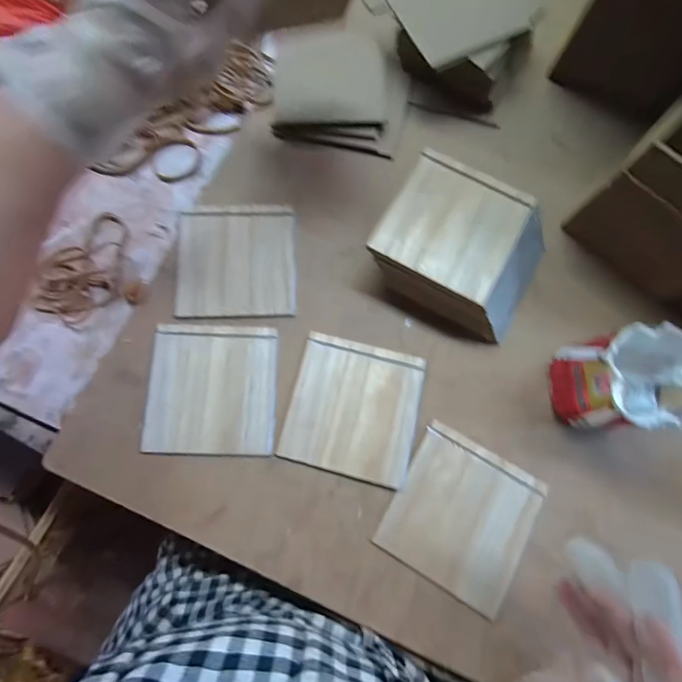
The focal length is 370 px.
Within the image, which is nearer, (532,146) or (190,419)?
(190,419)

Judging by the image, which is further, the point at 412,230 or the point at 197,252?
the point at 197,252

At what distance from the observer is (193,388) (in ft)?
1.047

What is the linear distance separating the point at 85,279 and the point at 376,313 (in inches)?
10.46

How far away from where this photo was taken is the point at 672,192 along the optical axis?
0.860 ft

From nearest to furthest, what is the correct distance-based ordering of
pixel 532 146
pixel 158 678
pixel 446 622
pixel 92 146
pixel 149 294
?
pixel 158 678, pixel 92 146, pixel 446 622, pixel 149 294, pixel 532 146

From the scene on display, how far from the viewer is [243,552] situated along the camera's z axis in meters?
0.294

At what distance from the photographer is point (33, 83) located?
19.3cm

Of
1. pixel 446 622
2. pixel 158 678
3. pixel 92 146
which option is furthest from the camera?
pixel 446 622

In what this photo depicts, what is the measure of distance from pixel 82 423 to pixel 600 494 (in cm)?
43.6

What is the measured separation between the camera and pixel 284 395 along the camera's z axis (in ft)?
1.046

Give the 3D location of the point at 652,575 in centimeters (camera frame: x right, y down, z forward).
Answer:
(16.0, 12.1, 19.2)

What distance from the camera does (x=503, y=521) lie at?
0.970ft

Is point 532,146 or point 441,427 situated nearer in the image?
point 441,427

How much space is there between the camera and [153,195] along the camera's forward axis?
0.368 meters

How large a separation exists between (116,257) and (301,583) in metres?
0.325

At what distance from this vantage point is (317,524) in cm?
29.6

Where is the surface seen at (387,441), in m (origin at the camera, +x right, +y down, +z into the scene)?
(0.038, 0.083, 0.306)

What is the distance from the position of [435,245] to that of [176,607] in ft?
1.248

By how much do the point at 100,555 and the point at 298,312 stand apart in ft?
3.126

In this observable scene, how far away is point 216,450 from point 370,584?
0.161m

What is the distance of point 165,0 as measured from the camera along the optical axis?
0.196 m

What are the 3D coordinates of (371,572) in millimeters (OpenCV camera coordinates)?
(24, 181, 291)
